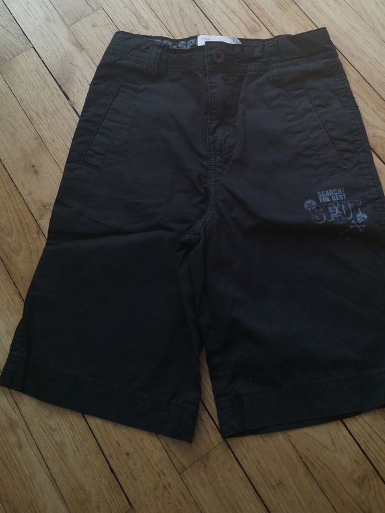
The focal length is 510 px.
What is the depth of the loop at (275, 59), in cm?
66.7
